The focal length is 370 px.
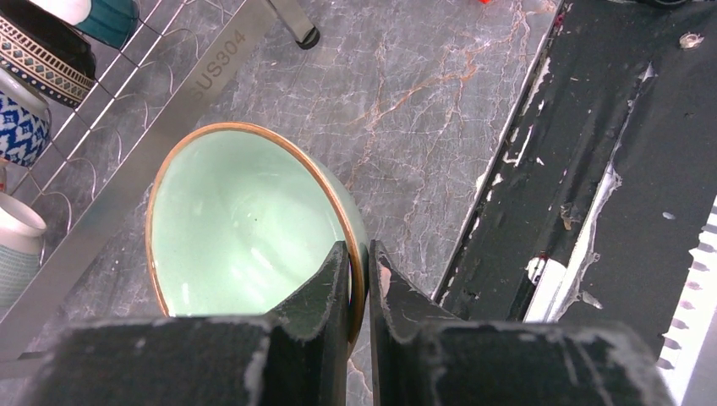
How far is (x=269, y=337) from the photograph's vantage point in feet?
0.109

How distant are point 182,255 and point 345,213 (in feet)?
0.347

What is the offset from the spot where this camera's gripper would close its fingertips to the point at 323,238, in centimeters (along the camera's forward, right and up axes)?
(2.1, -1.7, 0.3)

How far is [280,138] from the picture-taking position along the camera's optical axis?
0.447 feet

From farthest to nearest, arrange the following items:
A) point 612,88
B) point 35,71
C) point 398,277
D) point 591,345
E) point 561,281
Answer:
point 35,71 → point 612,88 → point 561,281 → point 398,277 → point 591,345

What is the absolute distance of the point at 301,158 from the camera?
5.21 inches

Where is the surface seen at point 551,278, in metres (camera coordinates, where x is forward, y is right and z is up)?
(0.215, 0.111, -0.044)

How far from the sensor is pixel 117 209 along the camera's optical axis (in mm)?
284

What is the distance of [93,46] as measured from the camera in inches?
15.29

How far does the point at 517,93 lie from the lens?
0.255 metres

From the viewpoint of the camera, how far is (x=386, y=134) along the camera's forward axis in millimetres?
284

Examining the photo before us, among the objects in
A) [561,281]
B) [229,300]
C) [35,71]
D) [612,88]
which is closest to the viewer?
[229,300]

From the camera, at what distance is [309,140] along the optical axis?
0.309 meters

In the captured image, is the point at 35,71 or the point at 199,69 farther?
the point at 35,71

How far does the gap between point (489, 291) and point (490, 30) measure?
194 mm

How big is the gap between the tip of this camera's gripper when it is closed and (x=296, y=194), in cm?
4.3

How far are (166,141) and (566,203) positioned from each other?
0.952ft

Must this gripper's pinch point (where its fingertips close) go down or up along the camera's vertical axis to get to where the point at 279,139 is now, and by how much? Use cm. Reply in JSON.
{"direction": "up", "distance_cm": 4.3}

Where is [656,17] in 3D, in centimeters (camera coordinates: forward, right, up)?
(23.3, 18.8, 12.0)

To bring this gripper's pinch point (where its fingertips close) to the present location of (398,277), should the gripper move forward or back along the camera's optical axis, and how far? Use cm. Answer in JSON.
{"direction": "back", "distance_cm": 4.6}

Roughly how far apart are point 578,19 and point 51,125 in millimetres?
493

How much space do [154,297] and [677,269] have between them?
38.2 cm

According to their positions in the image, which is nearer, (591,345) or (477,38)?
(591,345)

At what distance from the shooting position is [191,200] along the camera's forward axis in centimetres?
17.7

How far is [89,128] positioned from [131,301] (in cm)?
17.1

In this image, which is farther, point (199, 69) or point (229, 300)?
point (199, 69)

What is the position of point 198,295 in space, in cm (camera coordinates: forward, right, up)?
(18.6, -8.5, -4.7)
